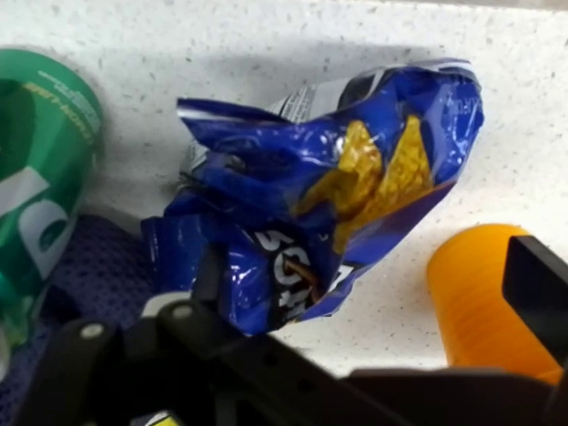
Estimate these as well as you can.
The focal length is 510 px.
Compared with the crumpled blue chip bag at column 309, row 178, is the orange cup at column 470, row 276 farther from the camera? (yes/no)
Yes
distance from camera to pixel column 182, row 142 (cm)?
Approx. 21.3cm
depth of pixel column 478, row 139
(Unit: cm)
Approx. 22.6cm
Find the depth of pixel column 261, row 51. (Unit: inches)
Approx. 7.5in
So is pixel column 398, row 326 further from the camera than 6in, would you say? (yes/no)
Yes
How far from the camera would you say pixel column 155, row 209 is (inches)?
Approx. 9.2in
